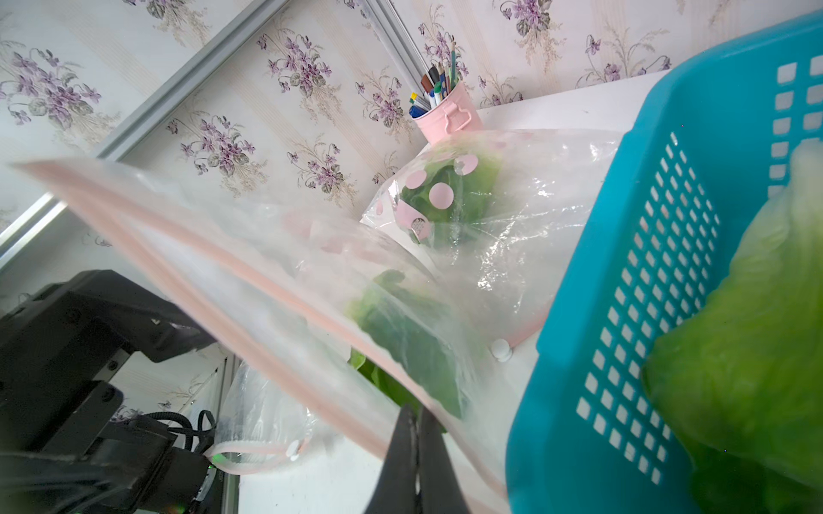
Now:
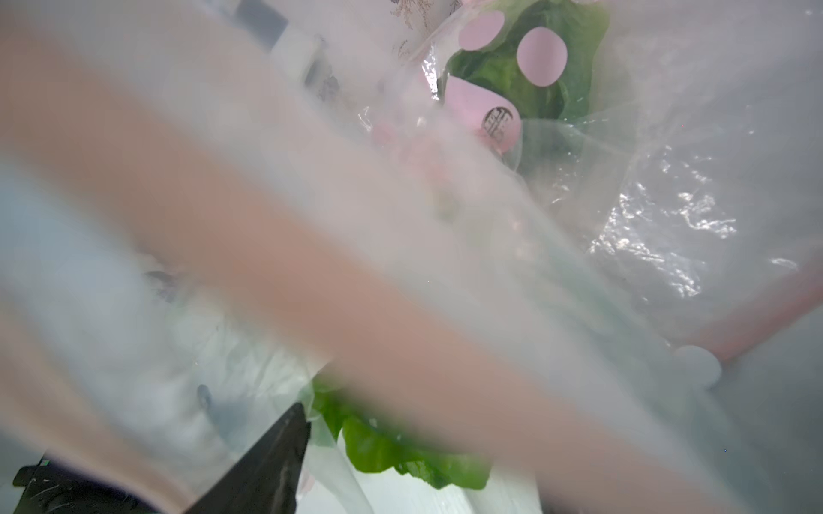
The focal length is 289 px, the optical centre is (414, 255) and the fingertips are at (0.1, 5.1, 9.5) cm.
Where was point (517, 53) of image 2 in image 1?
[429, 193]
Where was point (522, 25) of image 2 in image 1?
[438, 175]
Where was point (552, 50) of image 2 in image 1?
[446, 193]
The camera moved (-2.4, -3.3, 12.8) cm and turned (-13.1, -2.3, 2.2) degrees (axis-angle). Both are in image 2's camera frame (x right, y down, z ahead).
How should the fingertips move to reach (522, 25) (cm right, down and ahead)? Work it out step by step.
Same point in image 1: (438, 175)
Lens distortion: small
Without the rotation = (438, 175) rotated by (13.1, 2.3, -2.2) degrees = (448, 96)
Disparity in x = 448 - 522 = -74 px
Pixels from centre = 448 - 414 = 34 px
Depth = (focal length * move right - pixels from centre * move ahead) / disparity = (289 * (-2.4) - 34 * 12.8) / (-74) = (-693.6 - 435.2) / (-74) = -1128.8 / (-74) = 15.3 cm
Right of the camera: about 5.7 cm
Down from the camera: about -11.4 cm
Offset = (right, down, depth) - fingertips = (5.7, -11.4, 15.3) - (0.1, 5.1, 9.5) = (5.6, -16.5, 5.8) cm
Between the fingers? no
